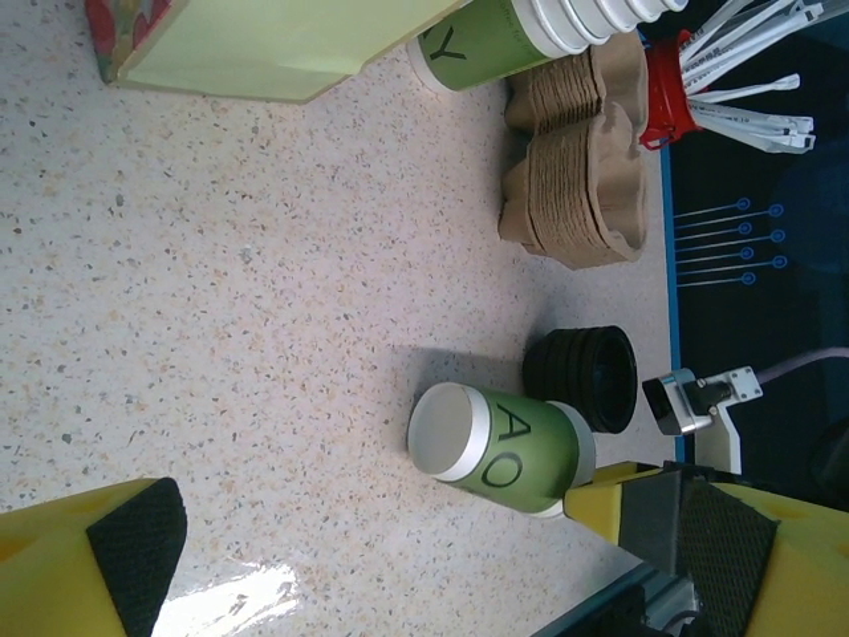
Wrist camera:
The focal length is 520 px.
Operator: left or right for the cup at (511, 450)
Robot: Right.
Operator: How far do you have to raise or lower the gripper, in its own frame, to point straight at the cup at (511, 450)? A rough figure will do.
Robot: Down by 6 inches.
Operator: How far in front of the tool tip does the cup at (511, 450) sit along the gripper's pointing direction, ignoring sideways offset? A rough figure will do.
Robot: 7 inches.
